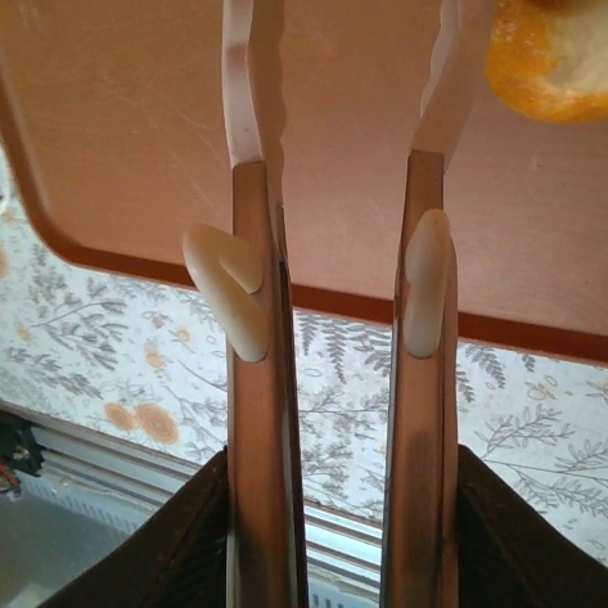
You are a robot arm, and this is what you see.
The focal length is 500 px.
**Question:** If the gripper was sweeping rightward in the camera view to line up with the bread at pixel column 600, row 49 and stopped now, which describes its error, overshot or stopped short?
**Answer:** stopped short

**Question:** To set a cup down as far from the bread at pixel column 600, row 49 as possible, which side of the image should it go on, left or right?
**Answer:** left

